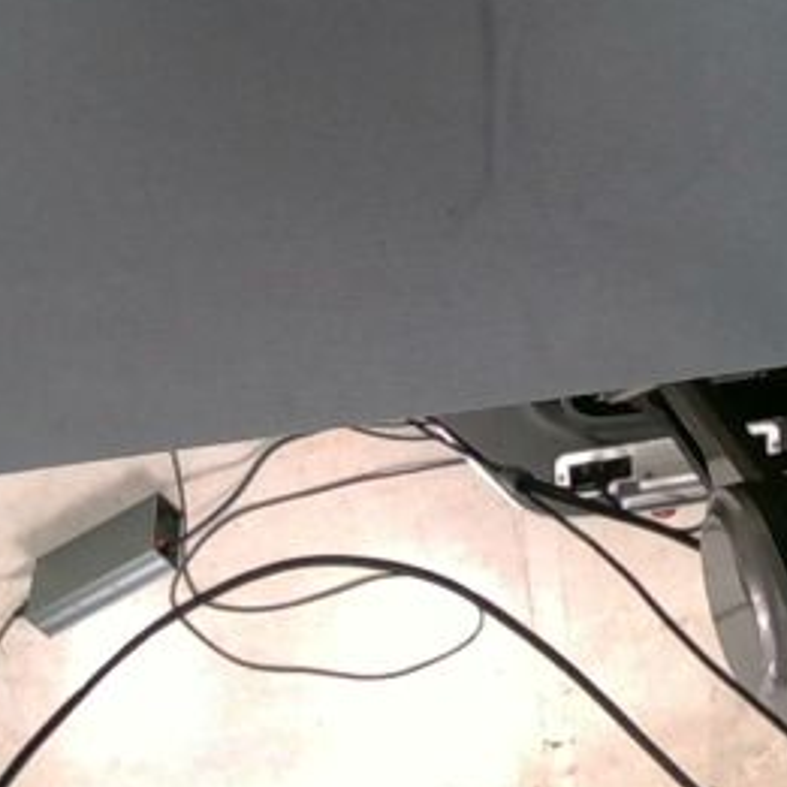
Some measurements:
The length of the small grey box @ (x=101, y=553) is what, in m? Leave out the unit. 0.22
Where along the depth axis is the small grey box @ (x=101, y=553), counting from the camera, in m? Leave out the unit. 1.52
